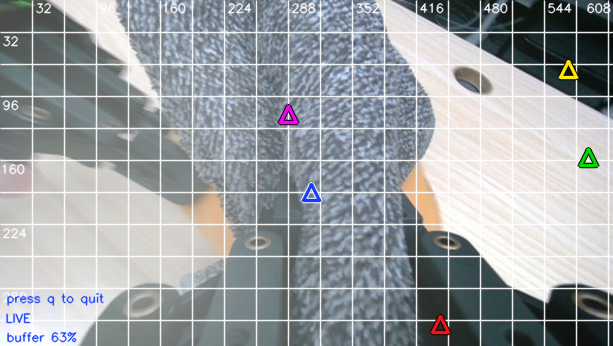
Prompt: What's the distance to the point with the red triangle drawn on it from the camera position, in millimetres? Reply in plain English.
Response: I'd estimate 62 millimetres.

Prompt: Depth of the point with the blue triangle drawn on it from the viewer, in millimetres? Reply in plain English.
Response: 78 millimetres from the camera.

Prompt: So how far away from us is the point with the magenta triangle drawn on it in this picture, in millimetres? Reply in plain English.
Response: It's roughly 91 millimetres from the lens.

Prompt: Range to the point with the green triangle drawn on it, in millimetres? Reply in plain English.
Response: 337 millimetres or so.

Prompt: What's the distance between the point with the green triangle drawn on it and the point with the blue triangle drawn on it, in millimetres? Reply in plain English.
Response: I'd say 401 millimetres.

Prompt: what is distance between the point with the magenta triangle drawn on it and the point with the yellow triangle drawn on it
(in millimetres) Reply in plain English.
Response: It comes to 1211 millimetres.

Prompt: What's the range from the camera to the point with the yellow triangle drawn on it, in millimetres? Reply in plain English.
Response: Looks like 948 millimetres.

